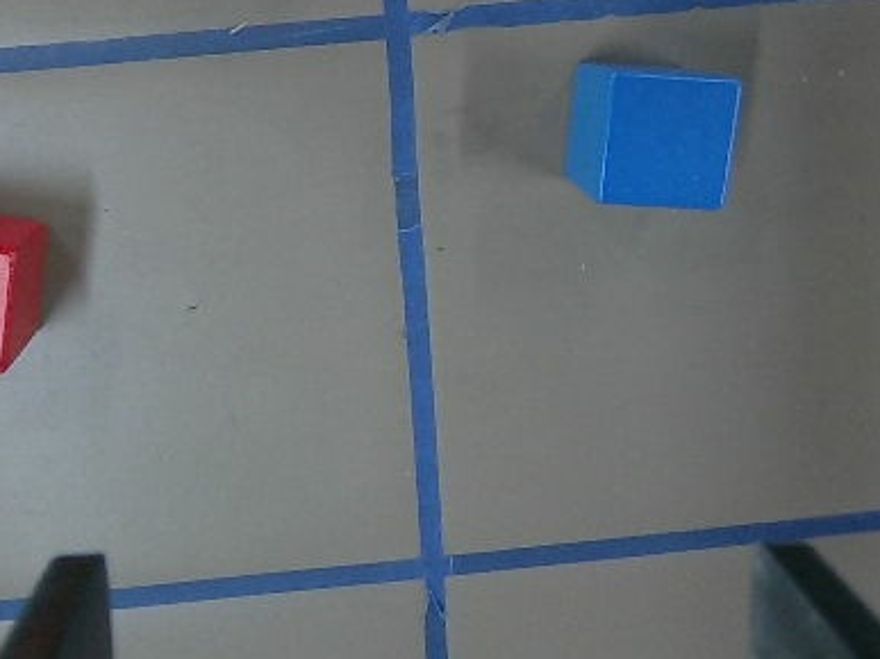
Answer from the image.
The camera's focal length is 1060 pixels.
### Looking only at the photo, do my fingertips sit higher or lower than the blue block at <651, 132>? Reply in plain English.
In the photo, the fingertips appear lower than the blue block at <651, 132>.

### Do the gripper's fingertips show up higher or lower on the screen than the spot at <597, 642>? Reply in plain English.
In the image, the gripper's fingertips appear higher than the spot at <597, 642>.

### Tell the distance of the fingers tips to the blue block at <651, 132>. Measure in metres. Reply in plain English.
The blue block at <651, 132> is 0.258 meters away.

